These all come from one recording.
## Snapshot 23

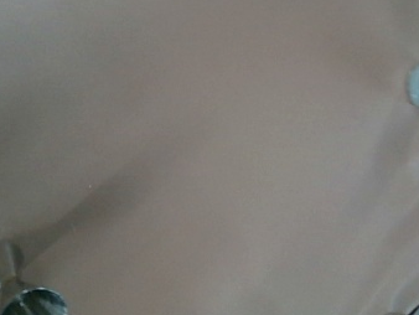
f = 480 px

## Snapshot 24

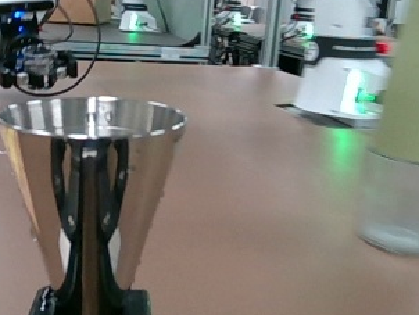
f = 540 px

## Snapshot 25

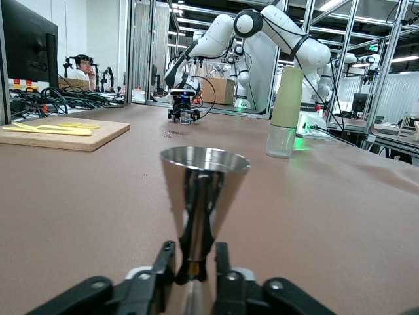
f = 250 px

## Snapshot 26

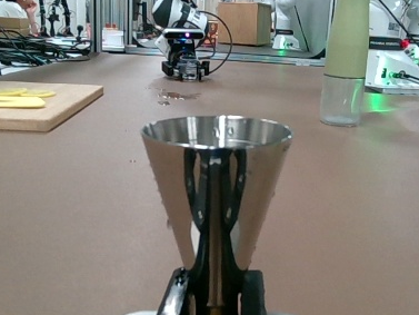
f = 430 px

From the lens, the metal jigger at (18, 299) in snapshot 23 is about 36.1 centimetres away.
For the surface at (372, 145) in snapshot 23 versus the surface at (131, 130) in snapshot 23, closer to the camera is the surface at (131, 130) in snapshot 23.
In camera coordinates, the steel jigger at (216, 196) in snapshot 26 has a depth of 11.8 centimetres.
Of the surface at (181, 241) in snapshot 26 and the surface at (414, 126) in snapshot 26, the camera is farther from the surface at (414, 126) in snapshot 26.
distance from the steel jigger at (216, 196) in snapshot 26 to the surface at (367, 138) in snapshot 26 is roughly 58.1 centimetres
